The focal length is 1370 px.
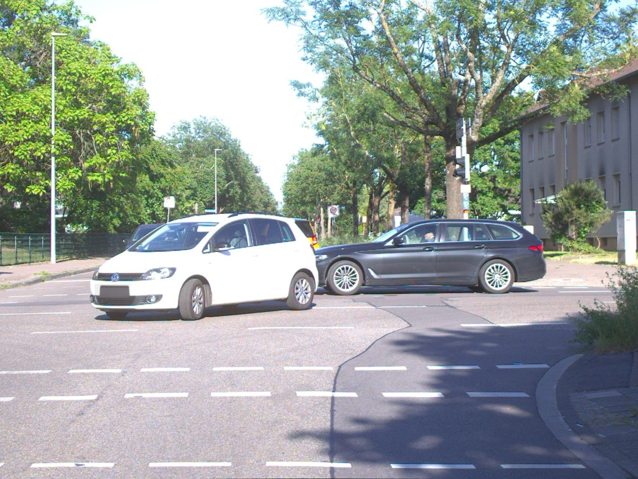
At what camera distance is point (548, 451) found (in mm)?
8962

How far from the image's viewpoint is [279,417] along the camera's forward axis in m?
10.2

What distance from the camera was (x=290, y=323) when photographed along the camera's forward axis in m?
19.3

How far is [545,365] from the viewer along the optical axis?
13610 millimetres

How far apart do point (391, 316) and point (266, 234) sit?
247 centimetres

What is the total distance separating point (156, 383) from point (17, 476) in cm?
446

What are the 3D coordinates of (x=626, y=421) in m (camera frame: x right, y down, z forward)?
(2.25, 1.32, 10.03)

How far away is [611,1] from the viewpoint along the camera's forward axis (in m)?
41.1

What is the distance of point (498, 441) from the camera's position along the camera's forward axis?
9273mm

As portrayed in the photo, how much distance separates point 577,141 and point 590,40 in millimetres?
23895

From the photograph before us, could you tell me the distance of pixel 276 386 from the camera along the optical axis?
12.0 metres

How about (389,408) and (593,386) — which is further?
(593,386)

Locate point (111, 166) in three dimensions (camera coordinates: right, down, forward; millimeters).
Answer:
(-8202, -2857, 53877)

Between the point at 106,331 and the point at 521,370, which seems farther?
the point at 106,331

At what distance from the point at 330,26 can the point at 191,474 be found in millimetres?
32584

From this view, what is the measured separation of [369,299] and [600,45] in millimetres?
19907

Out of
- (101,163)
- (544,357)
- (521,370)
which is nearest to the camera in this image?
(521,370)

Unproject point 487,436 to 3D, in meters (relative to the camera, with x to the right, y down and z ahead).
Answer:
(1.17, 1.36, 9.50)

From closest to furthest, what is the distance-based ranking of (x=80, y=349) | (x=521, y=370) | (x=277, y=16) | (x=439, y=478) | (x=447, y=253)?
(x=439, y=478), (x=521, y=370), (x=80, y=349), (x=447, y=253), (x=277, y=16)

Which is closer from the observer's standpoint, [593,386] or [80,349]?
[593,386]

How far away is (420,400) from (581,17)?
2520 centimetres

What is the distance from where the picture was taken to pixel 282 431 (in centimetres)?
962

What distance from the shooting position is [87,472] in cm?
800
